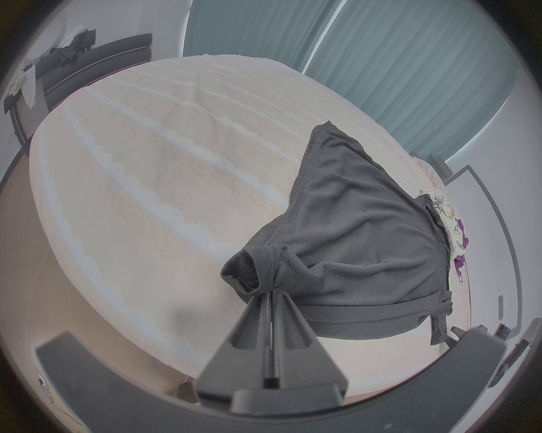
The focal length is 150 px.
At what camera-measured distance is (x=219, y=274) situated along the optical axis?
4.06 inches

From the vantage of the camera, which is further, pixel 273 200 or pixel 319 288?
pixel 273 200

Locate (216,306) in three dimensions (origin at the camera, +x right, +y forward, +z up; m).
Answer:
(-0.038, 0.092, -0.064)

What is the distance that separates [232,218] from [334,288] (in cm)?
11.6

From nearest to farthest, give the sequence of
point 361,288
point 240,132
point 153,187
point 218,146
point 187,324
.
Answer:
point 187,324
point 153,187
point 361,288
point 218,146
point 240,132

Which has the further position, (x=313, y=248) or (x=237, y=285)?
(x=313, y=248)

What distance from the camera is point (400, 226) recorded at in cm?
21.7

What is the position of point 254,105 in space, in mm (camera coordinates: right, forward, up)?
(-31, 250, 224)

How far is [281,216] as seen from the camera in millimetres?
145

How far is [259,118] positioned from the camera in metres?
0.227

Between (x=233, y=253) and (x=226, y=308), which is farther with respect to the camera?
(x=233, y=253)

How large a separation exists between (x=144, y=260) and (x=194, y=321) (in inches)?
2.27

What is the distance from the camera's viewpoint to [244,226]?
0.127 m

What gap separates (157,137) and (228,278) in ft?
0.596

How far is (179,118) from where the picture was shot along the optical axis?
0.539 feet

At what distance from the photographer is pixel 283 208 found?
152mm

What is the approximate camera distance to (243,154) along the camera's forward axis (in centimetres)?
17.0

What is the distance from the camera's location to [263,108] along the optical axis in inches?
9.98

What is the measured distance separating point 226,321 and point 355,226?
0.557 feet

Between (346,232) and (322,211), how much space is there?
3.7 cm

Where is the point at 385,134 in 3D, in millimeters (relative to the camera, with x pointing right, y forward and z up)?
(784, 755, 559)

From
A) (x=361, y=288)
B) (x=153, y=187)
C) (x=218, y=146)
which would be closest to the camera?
(x=153, y=187)

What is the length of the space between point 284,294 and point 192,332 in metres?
0.070
